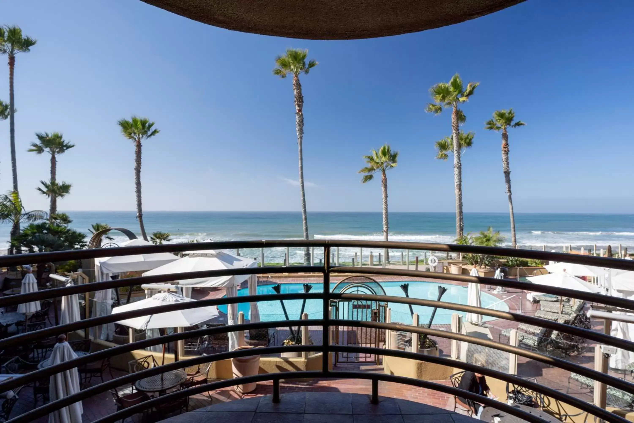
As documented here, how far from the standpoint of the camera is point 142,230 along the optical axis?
779 inches

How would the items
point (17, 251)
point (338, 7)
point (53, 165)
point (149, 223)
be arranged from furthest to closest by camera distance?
point (149, 223) → point (53, 165) → point (17, 251) → point (338, 7)

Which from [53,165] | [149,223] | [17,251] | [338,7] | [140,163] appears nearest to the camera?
[338,7]

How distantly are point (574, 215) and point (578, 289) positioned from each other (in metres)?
87.3

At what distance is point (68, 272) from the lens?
11.3 m

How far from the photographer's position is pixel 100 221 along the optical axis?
6712 cm

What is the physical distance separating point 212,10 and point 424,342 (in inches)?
279

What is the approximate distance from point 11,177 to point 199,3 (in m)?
35.0

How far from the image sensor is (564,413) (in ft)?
14.9

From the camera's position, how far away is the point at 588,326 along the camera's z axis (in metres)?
8.43

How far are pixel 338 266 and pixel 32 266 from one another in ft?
51.7

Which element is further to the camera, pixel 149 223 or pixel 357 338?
pixel 149 223

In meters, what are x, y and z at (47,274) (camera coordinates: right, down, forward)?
(-10.50, 2.44, 11.58)

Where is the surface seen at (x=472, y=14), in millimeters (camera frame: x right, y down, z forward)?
(693, -878, 1322)

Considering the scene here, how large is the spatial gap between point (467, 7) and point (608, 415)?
166 centimetres

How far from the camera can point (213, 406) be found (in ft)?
5.41

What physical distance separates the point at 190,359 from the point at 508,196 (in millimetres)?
24728

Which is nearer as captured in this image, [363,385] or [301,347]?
[301,347]

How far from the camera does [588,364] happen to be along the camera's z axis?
666cm

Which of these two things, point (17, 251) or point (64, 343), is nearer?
point (64, 343)

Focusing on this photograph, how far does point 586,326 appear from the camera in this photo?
8.20 m

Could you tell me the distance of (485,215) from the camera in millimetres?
78312

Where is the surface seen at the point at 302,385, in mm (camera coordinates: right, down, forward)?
(-262, 3244, 5547)
